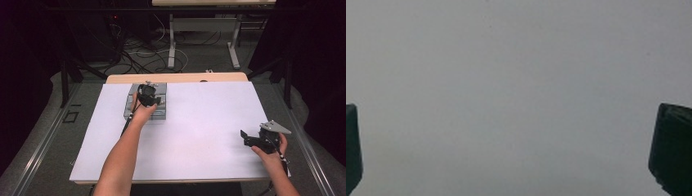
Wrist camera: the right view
[request] The table seen at x=495, y=32 is less than 30 centimetres from camera, true? (yes/no)
[reply] Yes
[request] what depth is the point at x=596, y=133 at
Measure in cm. Don't use digits.
[reply] Eighteen centimetres
[request] Can you estimate how far the point at x=537, y=61 is from the table seen at x=495, y=32 in cm? Don't use digits.
[reply] Four centimetres
[request] The point at x=593, y=128 nearer to the lens than the point at x=537, y=61? (yes/no)
[reply] Yes
[request] Estimate the real-world distance between the point at x=610, y=150 and the point at x=476, y=16. Measure in cm. Don't use digits.
[reply] Fourteen centimetres
[request] what is distance between the point at x=623, y=180 and the point at x=596, y=133
Measure in cm. Don't use digits.
[reply] Three centimetres
